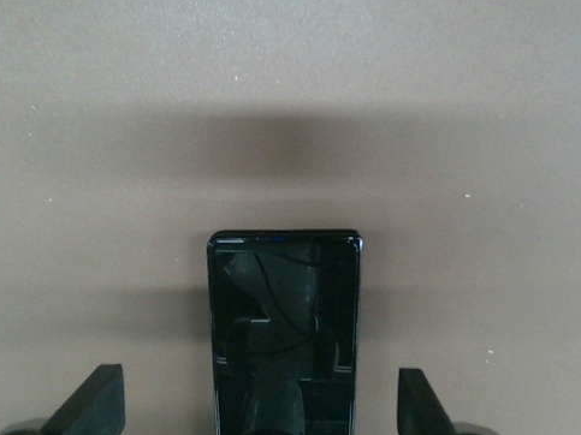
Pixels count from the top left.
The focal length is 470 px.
Which is farther from the spot the photo was taken from, the spot at <365, 285> or the spot at <226, 67>? Format: JSON
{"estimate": "spot at <365, 285>"}
Range to the spot at <462, 226> in m? Format: JSON
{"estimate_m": 0.219}
Distance between the spot at <226, 67> and the spot at <462, 226> please
Use m. Format: JSON
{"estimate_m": 0.130}
Tell me how far into the scene the spot at <332, 397> sits, measured from the camera. Use m. Format: JSON
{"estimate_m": 0.232}
depth of the spot at <563, 329>
Use m. Format: JSON
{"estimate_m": 0.236}
